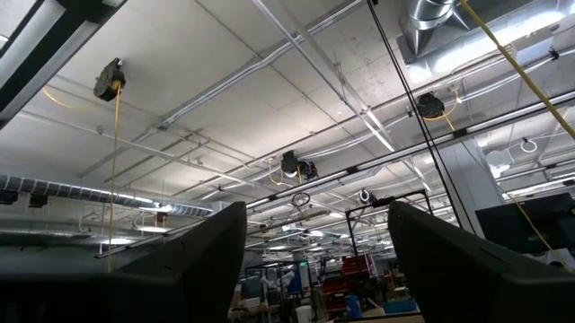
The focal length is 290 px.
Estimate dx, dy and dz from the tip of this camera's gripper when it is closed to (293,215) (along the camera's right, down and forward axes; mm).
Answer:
(74, 933, 5128)

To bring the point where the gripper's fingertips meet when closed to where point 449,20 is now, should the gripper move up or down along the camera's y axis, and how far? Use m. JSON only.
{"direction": "up", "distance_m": 0.878}

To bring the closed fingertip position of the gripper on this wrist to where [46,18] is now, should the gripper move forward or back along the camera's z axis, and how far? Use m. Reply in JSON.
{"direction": "forward", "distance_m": 0.933}

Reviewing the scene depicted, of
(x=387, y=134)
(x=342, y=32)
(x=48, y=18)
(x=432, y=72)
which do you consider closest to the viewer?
(x=48, y=18)

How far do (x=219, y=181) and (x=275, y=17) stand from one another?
3.242m

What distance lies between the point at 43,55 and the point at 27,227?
3.499 meters

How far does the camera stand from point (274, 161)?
4.397 m

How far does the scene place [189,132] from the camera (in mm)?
3456

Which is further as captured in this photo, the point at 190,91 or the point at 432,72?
the point at 190,91

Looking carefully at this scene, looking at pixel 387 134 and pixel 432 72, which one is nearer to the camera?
pixel 432 72

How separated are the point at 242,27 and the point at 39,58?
53.29 inches

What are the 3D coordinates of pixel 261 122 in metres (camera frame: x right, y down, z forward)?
(-0.316, -0.478, 3.446)

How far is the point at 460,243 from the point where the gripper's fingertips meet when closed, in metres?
0.050

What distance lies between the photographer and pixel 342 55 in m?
2.525

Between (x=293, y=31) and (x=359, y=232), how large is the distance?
3266 mm

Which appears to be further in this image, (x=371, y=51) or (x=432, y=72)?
(x=371, y=51)

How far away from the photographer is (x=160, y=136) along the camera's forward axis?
3.439 m

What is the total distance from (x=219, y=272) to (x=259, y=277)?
5.010 m

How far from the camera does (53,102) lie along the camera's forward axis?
259.3cm

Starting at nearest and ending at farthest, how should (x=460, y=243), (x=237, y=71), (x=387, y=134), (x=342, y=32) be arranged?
(x=460, y=243) → (x=342, y=32) → (x=237, y=71) → (x=387, y=134)

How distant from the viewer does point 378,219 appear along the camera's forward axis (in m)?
4.475

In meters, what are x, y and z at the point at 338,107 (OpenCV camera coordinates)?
(0.568, -0.638, 3.334)

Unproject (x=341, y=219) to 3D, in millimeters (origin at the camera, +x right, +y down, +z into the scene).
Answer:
(947, 1006, 5183)

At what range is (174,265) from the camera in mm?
60

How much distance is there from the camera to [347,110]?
11.187 ft

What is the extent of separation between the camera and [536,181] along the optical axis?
13.684ft

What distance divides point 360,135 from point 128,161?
3.130 meters
